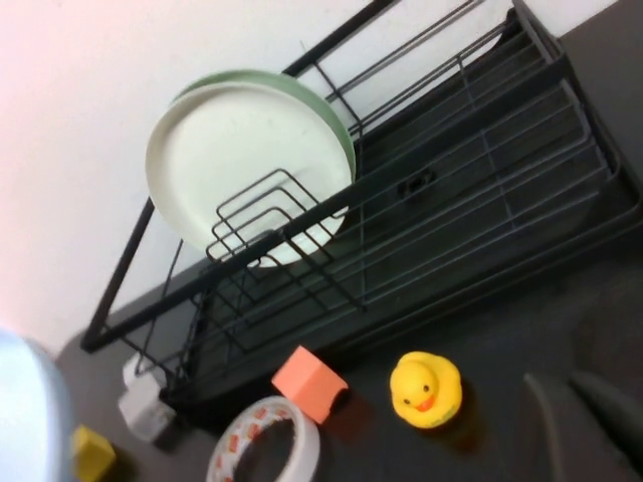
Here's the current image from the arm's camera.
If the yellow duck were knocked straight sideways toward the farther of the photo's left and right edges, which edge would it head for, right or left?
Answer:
left
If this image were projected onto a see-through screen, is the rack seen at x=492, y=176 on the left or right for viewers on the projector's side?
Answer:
right
